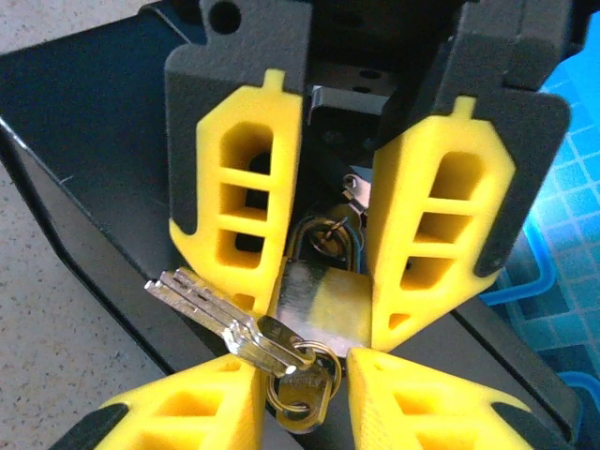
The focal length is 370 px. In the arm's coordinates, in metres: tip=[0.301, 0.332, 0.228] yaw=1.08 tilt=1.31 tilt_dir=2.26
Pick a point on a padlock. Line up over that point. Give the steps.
Padlock: at (319, 300)
Spot straight below the gripper: (306, 365)
Gap right in the image ≈ -0.007 m, ignoring height (the point only appears right of the landing spot because of the viewpoint)
Gap up in the image ≈ 0.012 m
Image right, in the arm's axes = (cos(yaw), sin(yaw)) = (cos(1.08), sin(1.08)) = (0.471, 0.882)
Image up, in the arm's axes = (-sin(yaw), cos(yaw)) = (-0.882, 0.471)
Move = gap right · image right + gap up · image up = -0.007 · (0.471, 0.882) + 0.012 · (-0.882, 0.471) = (-0.014, -0.001) m
New position = tip + move = (0.301, 0.332) + (-0.014, -0.001) = (0.287, 0.331) m
Length of the move = √((-0.014)² + (-0.001)²) = 0.014 m
Lined up before moving (within 0.02 m)? 0.014 < 0.02, so yes
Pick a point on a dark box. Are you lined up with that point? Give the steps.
Dark box: at (84, 141)
Spot straight below the gripper: (306, 365)
Gap right in the image ≈ -0.056 m
Gap up in the image ≈ 0.063 m
Image right, in the arm's axes = (cos(yaw), sin(yaw)) = (cos(1.08), sin(1.08)) = (0.471, 0.882)
Image up, in the arm's axes = (-sin(yaw), cos(yaw)) = (-0.882, 0.471)
Move = gap right · image right + gap up · image up = -0.056 · (0.471, 0.882) + 0.063 · (-0.882, 0.471) = (-0.082, -0.020) m
New position = tip + move = (0.301, 0.332) + (-0.082, -0.020) = (0.219, 0.312) m
Length of the move = √((-0.082)² + (-0.020)²) = 0.084 m
Lined up (within 0.02 m)? 0.084 ≥ 0.02, so no
